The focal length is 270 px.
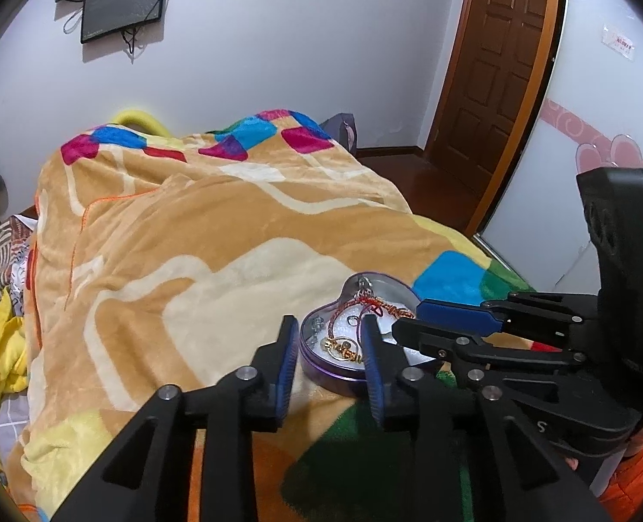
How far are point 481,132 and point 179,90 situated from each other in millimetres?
1867

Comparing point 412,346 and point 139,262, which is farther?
point 139,262

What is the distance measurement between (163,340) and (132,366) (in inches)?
1.39

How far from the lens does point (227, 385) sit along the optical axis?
75 mm

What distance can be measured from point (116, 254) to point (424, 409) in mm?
300

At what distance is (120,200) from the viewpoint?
0.345 meters

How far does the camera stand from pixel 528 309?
122 mm

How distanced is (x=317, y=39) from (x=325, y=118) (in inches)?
20.41

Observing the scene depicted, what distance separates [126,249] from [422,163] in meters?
2.174

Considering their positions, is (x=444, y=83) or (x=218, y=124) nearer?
(x=218, y=124)

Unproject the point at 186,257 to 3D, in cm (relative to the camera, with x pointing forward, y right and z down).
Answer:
(23.0, -12.8, -0.3)

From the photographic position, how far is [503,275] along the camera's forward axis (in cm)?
27.5

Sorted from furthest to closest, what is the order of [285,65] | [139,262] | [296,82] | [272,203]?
[296,82] → [285,65] → [272,203] → [139,262]

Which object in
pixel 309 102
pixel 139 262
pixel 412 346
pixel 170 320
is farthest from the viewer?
pixel 309 102

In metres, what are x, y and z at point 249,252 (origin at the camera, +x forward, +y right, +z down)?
(0.248, -0.068, -0.008)

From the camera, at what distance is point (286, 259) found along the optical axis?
255 millimetres

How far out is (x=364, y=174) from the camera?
57.2 cm

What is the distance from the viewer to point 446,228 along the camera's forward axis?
0.328 meters

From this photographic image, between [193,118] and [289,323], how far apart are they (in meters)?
1.375

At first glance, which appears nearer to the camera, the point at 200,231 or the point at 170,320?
the point at 170,320

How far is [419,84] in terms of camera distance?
62.02 inches

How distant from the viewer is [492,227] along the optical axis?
1.077m

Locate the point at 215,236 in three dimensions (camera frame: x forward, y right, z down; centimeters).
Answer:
(24.8, -10.5, -2.4)
